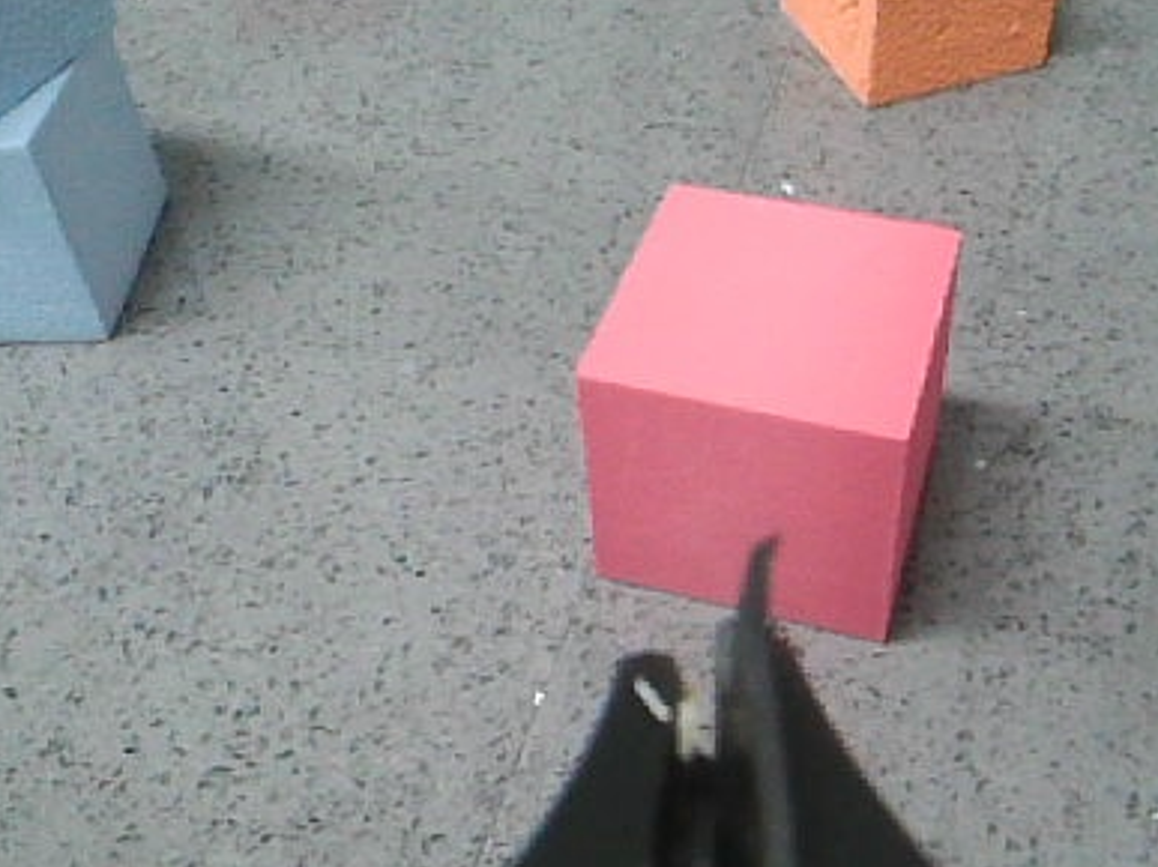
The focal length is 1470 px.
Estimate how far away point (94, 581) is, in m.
0.312
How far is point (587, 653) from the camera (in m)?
0.295
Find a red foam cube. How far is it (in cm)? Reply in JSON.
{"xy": [761, 372], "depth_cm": 26.6}
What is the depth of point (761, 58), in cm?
45.2
